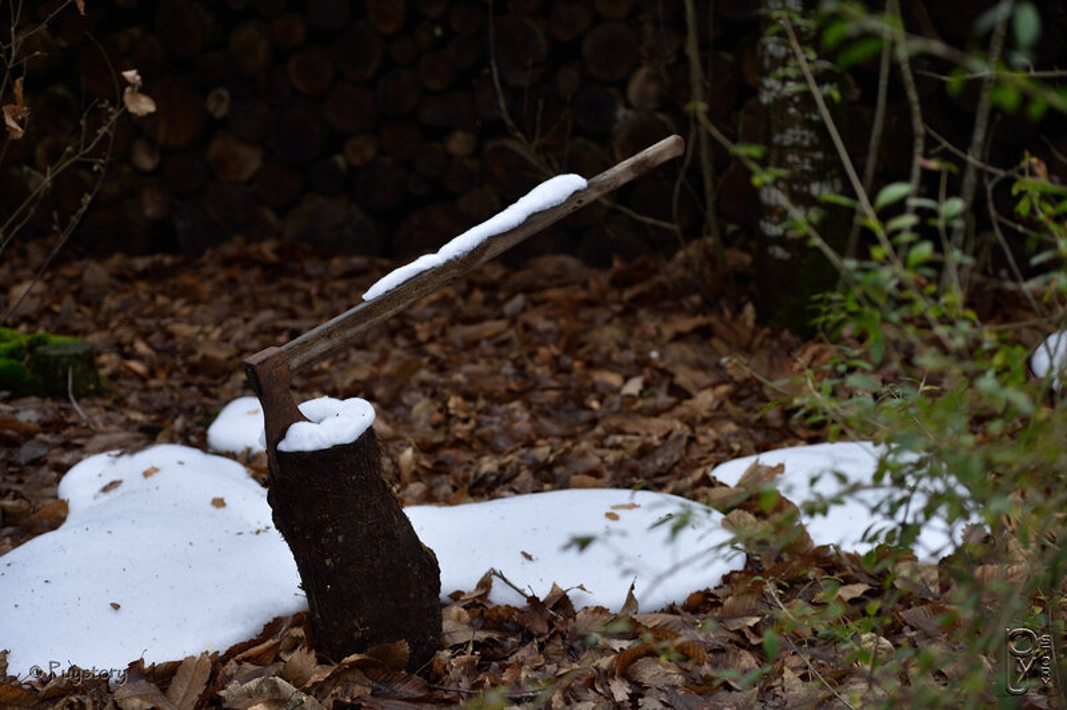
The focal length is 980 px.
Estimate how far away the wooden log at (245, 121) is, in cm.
595.3
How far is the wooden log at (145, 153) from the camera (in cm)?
619.5
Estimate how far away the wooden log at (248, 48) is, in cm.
583.6
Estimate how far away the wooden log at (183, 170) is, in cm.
617.2
